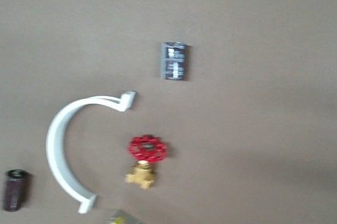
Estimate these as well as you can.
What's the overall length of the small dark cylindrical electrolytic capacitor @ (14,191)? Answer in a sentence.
I'd put the small dark cylindrical electrolytic capacitor @ (14,191) at 6.8 cm.
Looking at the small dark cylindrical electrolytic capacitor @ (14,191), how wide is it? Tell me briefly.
Looks like 3.4 cm.
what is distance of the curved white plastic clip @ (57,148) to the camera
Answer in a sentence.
The curved white plastic clip @ (57,148) sits about 44.7 cm away.
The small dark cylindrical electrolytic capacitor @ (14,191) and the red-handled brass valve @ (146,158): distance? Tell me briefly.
Around 23.4 cm, point to point.
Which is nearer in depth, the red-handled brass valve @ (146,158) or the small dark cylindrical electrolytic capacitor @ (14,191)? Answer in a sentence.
It's the red-handled brass valve.
